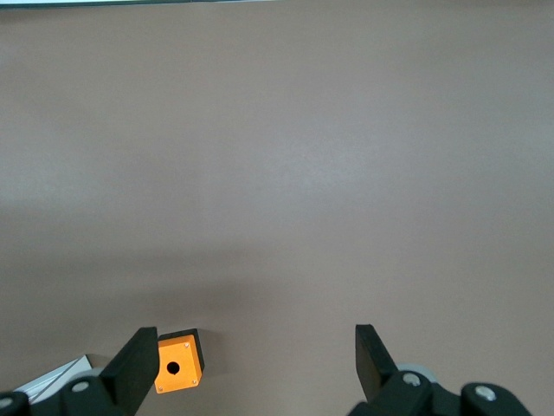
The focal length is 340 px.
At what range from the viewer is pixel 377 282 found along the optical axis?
2.101 ft

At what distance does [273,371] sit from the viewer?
0.641 meters

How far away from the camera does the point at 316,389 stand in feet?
2.116

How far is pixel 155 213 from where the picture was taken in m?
0.622

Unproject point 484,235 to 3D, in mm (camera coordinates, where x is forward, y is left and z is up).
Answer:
(643, -397, -50)

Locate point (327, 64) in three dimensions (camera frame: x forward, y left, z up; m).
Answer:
(0.621, -0.090, 0.269)

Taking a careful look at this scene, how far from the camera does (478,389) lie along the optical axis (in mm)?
97

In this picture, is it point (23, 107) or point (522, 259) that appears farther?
point (522, 259)

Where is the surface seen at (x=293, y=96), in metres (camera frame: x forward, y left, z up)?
(0.622, -0.026, 0.209)

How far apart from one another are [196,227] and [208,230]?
23 mm

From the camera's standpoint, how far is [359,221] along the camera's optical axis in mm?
635

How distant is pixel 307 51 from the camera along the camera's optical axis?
0.619 metres

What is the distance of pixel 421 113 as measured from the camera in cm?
63.0

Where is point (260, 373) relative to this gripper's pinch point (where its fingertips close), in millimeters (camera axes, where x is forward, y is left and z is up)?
(476, 26, -254)

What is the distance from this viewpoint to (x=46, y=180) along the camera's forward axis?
0.612 meters

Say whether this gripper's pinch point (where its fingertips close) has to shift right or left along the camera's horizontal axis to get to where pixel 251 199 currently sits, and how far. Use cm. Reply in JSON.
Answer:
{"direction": "left", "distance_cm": 4.1}

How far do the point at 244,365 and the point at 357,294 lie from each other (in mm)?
256

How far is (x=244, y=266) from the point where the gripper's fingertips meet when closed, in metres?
0.472

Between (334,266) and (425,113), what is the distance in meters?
0.337

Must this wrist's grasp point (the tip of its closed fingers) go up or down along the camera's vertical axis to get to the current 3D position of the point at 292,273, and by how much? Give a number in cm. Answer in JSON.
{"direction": "down", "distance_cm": 6.1}

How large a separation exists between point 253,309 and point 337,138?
1.180 feet

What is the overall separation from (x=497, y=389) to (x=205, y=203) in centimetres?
56.8

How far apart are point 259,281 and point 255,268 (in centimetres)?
2.6
